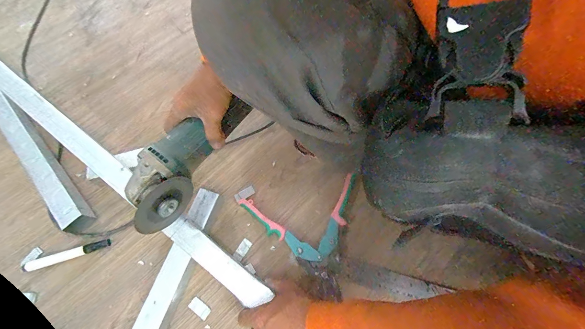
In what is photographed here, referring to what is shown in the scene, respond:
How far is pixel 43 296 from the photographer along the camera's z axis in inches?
19.10

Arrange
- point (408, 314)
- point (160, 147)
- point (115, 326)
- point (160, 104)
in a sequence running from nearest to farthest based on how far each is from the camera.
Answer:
point (408, 314)
point (160, 147)
point (115, 326)
point (160, 104)

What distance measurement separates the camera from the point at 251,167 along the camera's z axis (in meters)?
0.562

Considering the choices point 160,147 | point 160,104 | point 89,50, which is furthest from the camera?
point 89,50

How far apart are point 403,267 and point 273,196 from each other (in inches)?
9.92

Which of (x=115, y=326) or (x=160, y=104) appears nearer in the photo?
(x=115, y=326)

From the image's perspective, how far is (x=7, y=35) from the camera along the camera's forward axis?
2.420 feet

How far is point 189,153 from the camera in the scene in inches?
15.81

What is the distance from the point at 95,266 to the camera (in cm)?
49.7

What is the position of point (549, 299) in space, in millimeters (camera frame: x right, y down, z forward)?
(153, 80, 172)

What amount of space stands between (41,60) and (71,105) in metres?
0.173

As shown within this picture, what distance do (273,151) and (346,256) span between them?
23.6 centimetres

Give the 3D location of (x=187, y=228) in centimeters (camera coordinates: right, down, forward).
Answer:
(-15.9, 9.6, 43.6)

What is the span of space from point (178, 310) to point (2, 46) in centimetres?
79.8

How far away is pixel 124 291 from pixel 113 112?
37.5cm

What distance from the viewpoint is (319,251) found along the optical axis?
471 millimetres

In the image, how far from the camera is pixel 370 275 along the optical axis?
47.5 centimetres

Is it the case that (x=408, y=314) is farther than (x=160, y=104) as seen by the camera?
No

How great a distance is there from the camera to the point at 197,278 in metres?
0.480

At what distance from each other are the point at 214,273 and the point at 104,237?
0.240 m

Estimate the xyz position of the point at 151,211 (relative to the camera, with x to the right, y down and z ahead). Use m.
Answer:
(-0.184, 0.061, 0.376)

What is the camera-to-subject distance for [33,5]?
2.557ft

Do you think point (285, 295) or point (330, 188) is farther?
point (330, 188)
